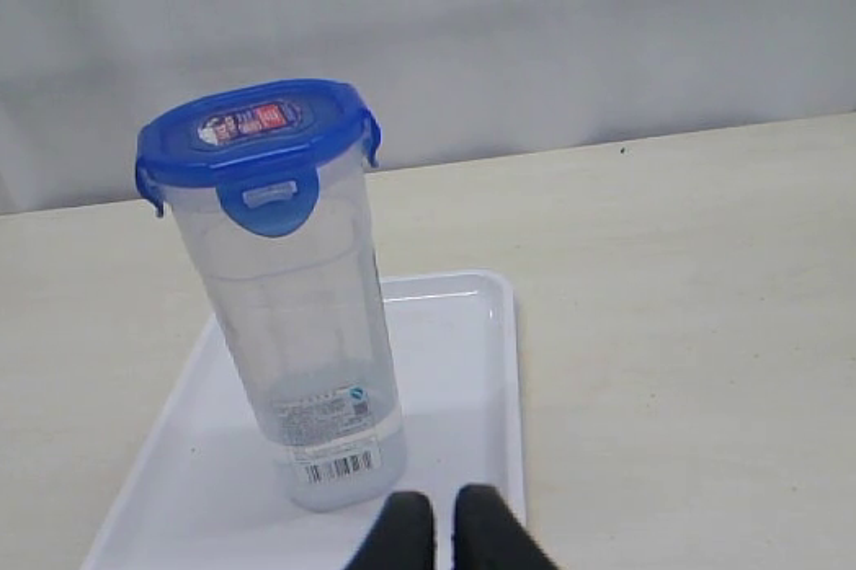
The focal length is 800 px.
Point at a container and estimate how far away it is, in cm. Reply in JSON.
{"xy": [257, 167], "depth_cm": 26.1}
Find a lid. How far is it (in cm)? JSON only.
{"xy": [257, 131], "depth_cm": 27.9}
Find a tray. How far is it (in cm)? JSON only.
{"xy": [203, 546], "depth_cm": 37.7}
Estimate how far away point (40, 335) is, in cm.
56.7
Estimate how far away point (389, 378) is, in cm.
35.9
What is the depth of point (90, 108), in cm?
72.0
